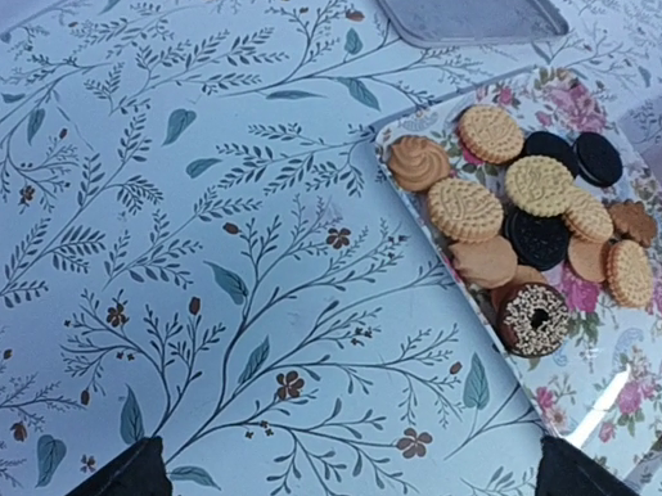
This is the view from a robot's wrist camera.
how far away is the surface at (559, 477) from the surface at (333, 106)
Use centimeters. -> It comes to 26.7 cm.
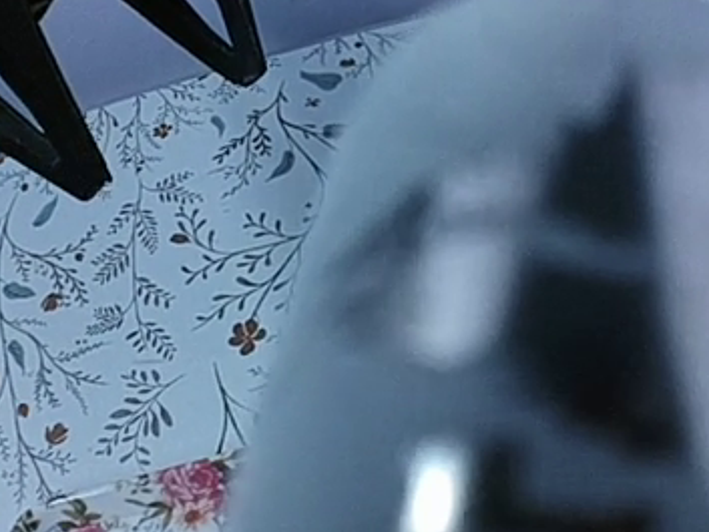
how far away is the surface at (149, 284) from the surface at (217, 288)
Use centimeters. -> It comes to 3.9 cm.
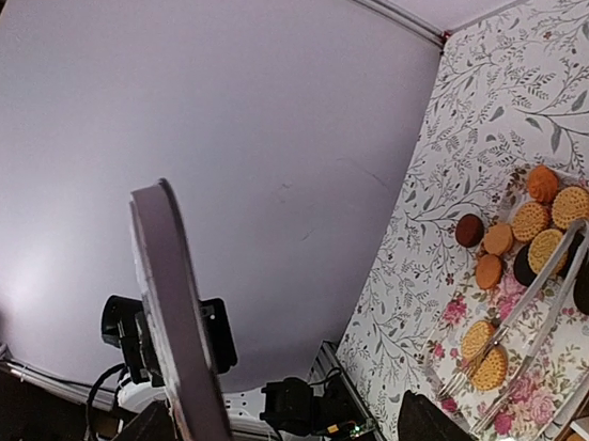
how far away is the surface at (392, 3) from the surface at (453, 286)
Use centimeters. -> It comes to 58.4 cm.
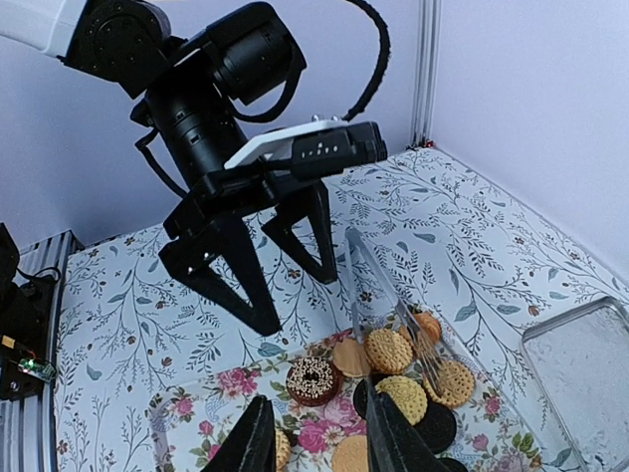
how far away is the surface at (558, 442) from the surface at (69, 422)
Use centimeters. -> It comes to 47.0 cm.
